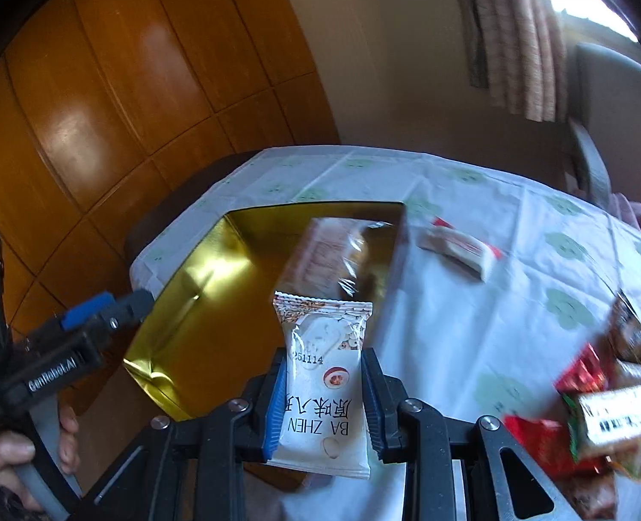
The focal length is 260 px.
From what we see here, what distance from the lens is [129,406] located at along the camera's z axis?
862 mm

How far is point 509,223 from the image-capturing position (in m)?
0.27

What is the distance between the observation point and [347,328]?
0.380 feet

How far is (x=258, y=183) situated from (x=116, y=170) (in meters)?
0.81

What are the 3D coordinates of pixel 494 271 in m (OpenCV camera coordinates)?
(0.180, 0.008, 0.229)

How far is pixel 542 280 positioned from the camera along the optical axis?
20.3cm

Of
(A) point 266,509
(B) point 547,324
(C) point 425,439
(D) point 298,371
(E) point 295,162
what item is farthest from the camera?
(E) point 295,162

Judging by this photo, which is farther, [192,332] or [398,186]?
[398,186]

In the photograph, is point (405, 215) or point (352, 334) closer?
point (352, 334)

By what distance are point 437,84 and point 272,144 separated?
95.4cm

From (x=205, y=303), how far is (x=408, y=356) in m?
0.27

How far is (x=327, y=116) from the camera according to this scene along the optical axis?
1.60m

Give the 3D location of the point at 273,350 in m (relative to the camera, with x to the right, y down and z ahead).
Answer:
(-0.048, 0.090, 0.249)

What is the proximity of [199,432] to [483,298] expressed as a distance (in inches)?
9.70

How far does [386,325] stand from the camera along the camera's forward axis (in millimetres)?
221

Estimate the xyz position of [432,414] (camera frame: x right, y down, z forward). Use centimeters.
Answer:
(3.4, 4.6, 6.4)

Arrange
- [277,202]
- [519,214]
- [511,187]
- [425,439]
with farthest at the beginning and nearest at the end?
[277,202]
[511,187]
[519,214]
[425,439]

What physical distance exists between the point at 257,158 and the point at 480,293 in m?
0.69

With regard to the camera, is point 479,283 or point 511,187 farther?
point 511,187

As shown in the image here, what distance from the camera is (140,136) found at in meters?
0.86

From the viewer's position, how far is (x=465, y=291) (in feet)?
0.74

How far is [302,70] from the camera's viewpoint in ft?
4.35

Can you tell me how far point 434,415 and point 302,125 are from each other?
66.53 inches
